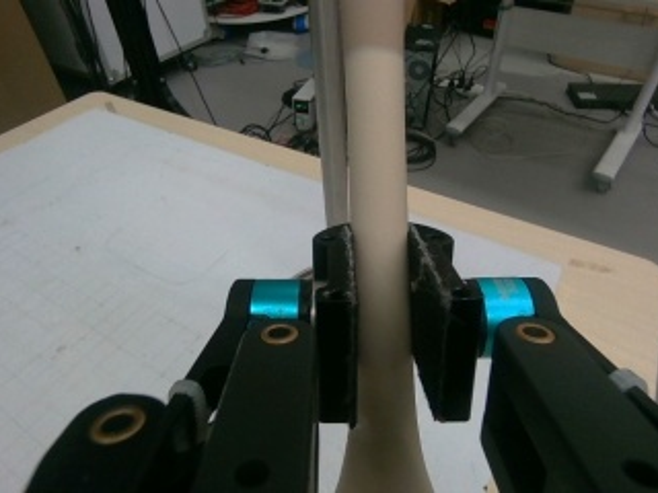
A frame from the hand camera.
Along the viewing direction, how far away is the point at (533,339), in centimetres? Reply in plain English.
The point at (533,339) lies at roughly 6.7 centimetres from the camera.
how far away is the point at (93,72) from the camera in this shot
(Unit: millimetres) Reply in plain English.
From the lens, the point at (93,72) is about 1880 millimetres away.
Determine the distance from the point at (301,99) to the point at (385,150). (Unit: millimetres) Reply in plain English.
The Euclidean distance from the point at (301,99) to the point at (385,150) measures 1887 millimetres.
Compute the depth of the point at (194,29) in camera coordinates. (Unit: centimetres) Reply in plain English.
The point at (194,29) sits 246.3 centimetres from the camera.
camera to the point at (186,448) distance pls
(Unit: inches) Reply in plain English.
The point at (186,448) is at a depth of 2.4 inches.
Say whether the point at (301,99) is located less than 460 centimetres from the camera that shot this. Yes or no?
Yes
